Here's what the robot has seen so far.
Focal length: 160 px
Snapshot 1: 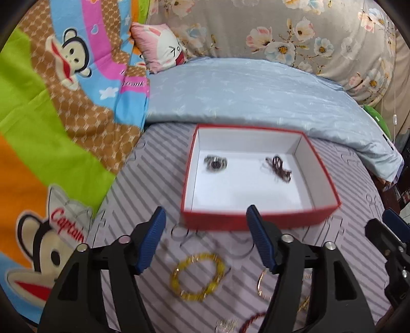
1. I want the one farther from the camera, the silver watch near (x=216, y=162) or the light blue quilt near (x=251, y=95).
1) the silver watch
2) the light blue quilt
2
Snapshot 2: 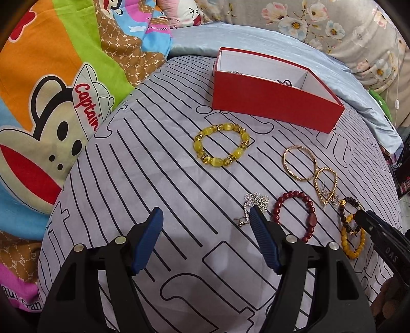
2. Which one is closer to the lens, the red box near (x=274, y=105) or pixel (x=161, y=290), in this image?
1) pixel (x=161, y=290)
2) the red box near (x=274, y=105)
1
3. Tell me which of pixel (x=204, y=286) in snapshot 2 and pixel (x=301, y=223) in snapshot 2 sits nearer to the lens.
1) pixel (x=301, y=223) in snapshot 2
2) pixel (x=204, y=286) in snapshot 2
2
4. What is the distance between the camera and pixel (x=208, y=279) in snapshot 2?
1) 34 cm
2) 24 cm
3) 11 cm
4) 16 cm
3
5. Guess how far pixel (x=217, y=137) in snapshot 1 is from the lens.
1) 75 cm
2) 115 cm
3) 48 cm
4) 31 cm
4
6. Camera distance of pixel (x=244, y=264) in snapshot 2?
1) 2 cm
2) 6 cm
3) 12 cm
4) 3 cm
3
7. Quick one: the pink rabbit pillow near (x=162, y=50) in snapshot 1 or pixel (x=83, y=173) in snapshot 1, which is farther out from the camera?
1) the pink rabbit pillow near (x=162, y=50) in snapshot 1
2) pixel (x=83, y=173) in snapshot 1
1
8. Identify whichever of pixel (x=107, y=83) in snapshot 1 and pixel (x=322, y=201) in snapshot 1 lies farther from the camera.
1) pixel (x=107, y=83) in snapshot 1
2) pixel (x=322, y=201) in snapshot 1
1
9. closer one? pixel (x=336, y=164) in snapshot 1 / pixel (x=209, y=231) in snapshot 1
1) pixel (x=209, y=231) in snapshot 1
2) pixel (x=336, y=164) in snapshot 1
1
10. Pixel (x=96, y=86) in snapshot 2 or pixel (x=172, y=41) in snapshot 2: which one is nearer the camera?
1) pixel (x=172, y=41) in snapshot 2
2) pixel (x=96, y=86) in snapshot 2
2
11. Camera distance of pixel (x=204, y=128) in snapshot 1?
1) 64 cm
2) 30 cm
2
